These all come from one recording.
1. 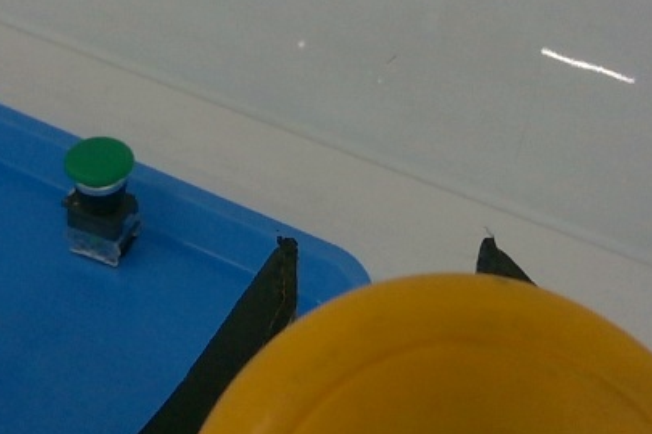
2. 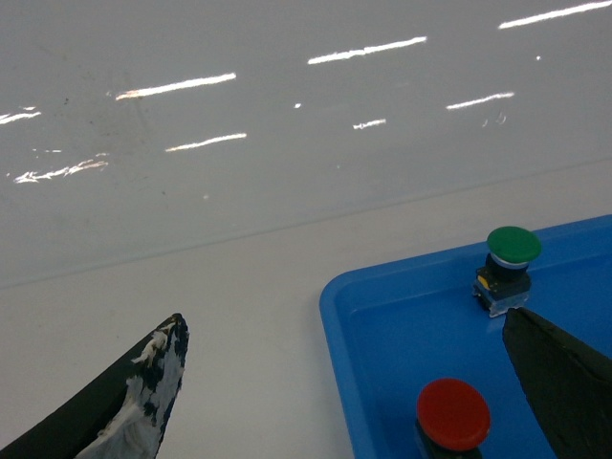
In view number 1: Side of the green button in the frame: left.
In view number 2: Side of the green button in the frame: right.
